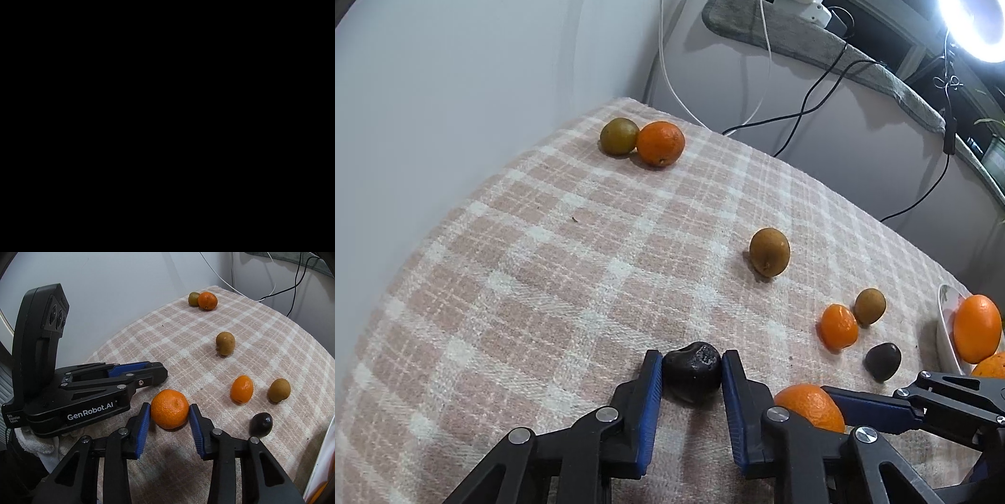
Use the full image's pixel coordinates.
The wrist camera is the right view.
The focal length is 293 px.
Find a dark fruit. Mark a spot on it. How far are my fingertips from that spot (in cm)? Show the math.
Where the fingertips would meet: pixel (692, 360), depth: about 13.1 cm
Dark fruit: pixel (692, 378), depth: about 10.9 cm
Ahead = object depth - fingertip depth = 10.9 - 13.1 = -2.2 cm
Right of the fingertips: about 0.0 cm
Down from the fingertips: about 0.1 cm
Total distance = sqrt(ahead^2 + right^2 + down^2) = sqrt((-2.2)^2 + 0.0^2 + 0.1^2) = 2.2 cm
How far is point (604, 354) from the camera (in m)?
0.118
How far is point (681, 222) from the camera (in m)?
0.189
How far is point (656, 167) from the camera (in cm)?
22.2
